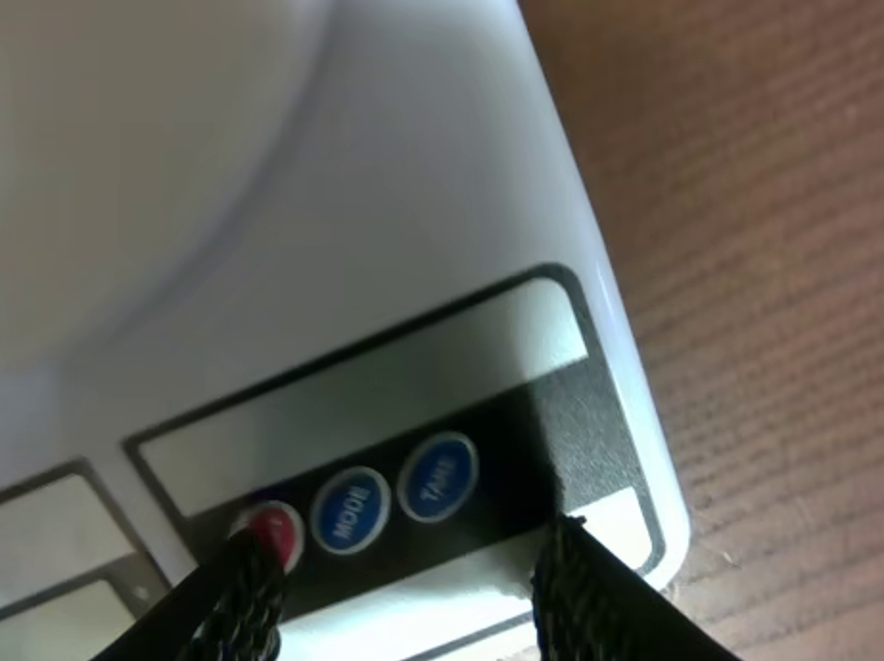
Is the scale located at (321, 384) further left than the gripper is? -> yes
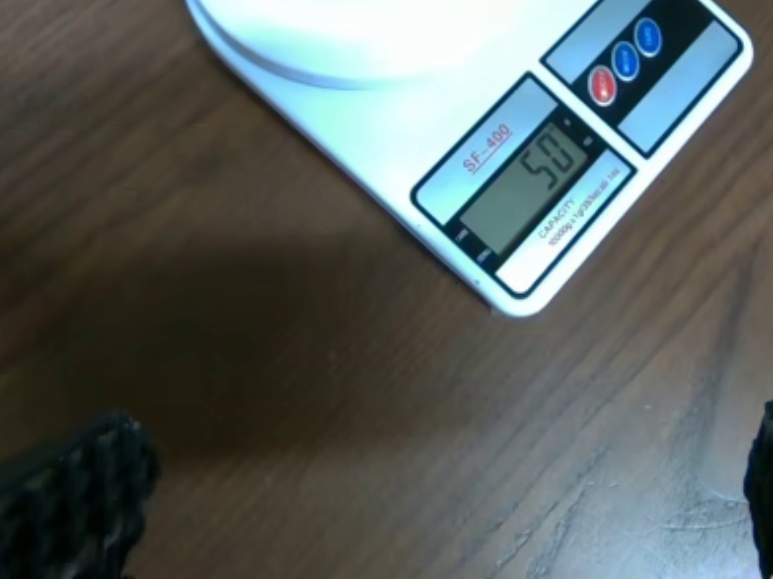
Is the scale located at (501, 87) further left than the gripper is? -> no
